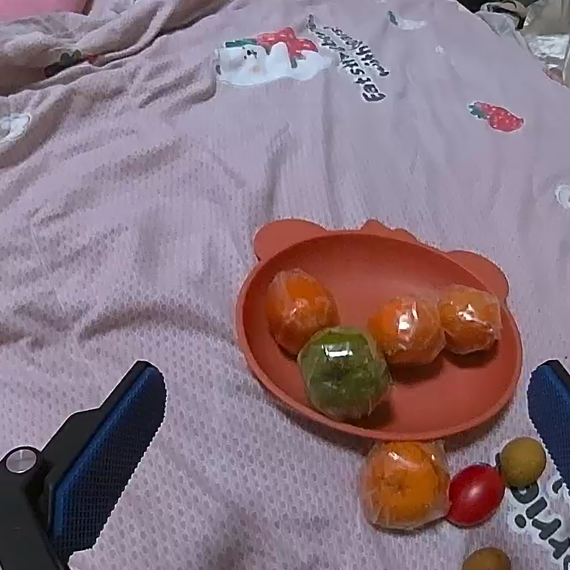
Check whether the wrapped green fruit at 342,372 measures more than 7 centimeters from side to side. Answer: No
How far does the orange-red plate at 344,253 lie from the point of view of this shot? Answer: Somewhere near 27.6 centimeters.
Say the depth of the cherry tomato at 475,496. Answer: I'd say 18.3 centimeters.
